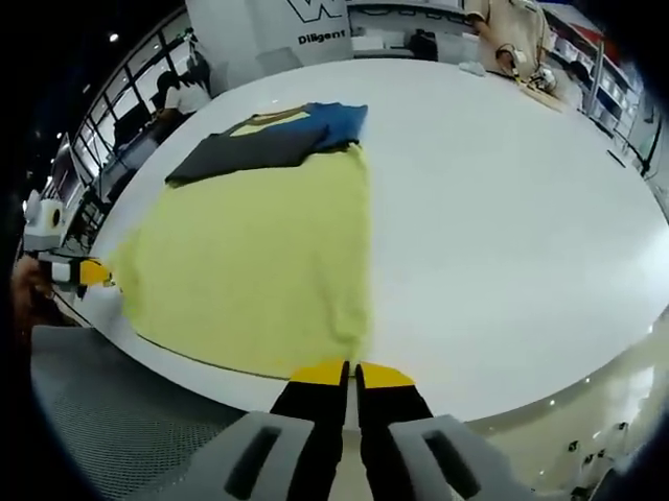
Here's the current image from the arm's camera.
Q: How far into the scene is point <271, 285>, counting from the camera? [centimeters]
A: 16cm or so.
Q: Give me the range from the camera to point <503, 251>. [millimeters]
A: It's roughly 149mm from the lens.
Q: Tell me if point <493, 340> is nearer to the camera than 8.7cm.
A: no
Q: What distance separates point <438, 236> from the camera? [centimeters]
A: Close to 16cm.
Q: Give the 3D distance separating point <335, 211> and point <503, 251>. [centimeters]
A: That's roughly 15cm.
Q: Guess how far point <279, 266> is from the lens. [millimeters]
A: Its depth is about 168mm.
